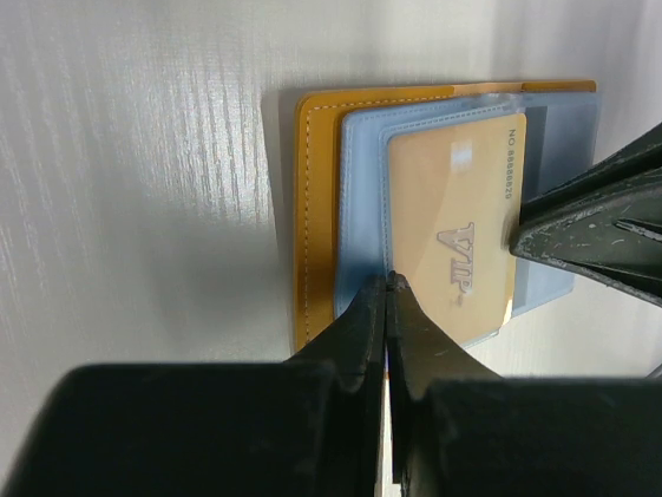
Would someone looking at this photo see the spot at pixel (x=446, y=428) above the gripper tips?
No.
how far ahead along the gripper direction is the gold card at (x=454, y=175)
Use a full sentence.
Ignoring sideways offset, the gold card at (x=454, y=175) is ahead of the fingertips along the tool axis by 1.0 inches.
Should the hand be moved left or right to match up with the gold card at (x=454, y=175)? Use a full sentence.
The gold card at (x=454, y=175) lies to the gripper's right.
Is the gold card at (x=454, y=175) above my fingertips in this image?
Yes.
